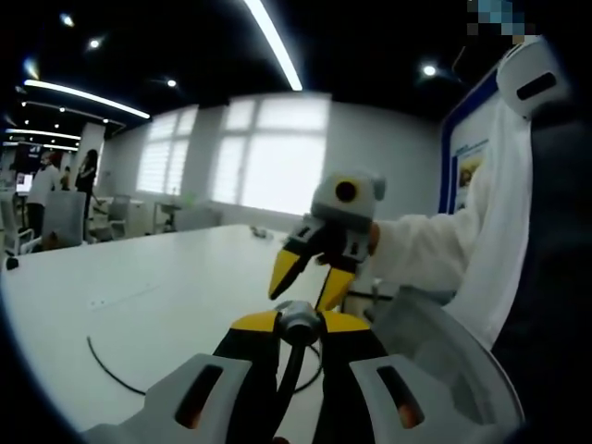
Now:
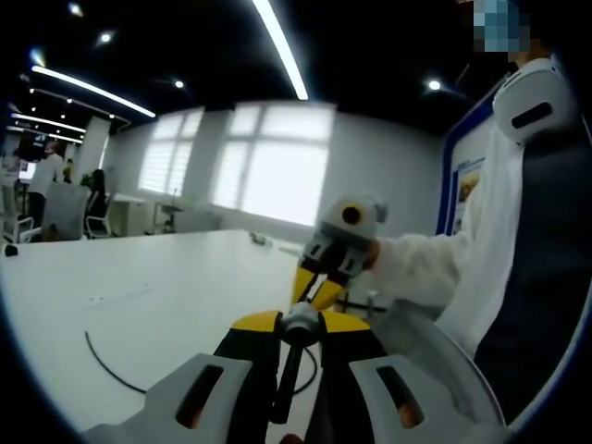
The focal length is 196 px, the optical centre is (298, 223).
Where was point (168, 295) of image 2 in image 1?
[170, 294]
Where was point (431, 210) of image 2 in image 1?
[432, 196]
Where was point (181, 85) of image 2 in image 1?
[174, 84]
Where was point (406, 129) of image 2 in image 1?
[403, 116]
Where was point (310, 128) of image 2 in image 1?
[306, 119]
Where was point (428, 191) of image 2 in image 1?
[428, 177]
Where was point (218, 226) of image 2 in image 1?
[219, 222]
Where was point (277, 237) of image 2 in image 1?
[277, 229]
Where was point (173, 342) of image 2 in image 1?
[175, 342]
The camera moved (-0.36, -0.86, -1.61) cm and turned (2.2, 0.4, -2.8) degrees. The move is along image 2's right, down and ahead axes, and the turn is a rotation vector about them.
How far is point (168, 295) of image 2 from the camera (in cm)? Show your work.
Same point in image 1: (170, 294)
Lens distortion: too large to triangulate
Estimated depth ~ 49.9 cm
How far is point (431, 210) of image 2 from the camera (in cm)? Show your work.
Same point in image 1: (432, 196)
Lens distortion: too large to triangulate
Estimated depth ~ 219.0 cm
